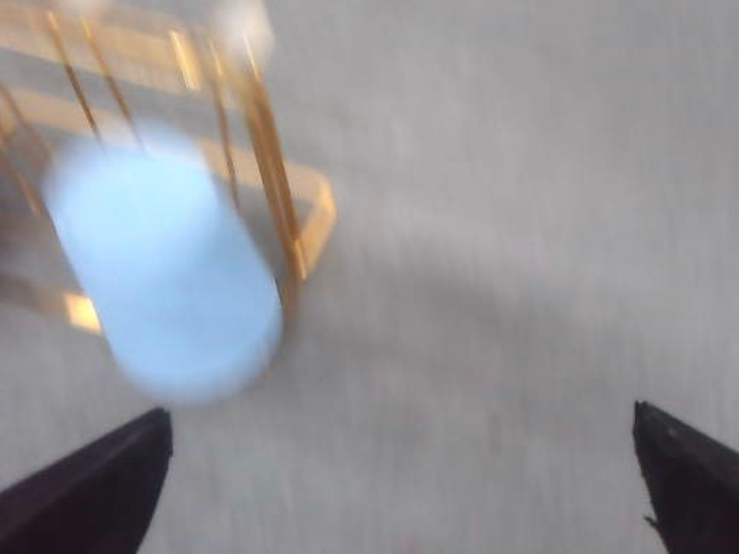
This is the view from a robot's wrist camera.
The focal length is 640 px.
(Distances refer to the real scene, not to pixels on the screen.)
Input: How far are point x=370, y=208 and point x=60, y=117 from each other?
Output: 213 mm
Input: Which is closer: point x=61, y=439, point x=216, y=147?
Output: point x=61, y=439
Input: If you stretched a string from point x=61, y=439 straight to point x=216, y=147, how long would it be?
Output: 197 mm
Input: please estimate depth for point x=60, y=117
Output: 433 mm
Input: What's the range from the camera to point x=579, y=216?
Output: 404 mm
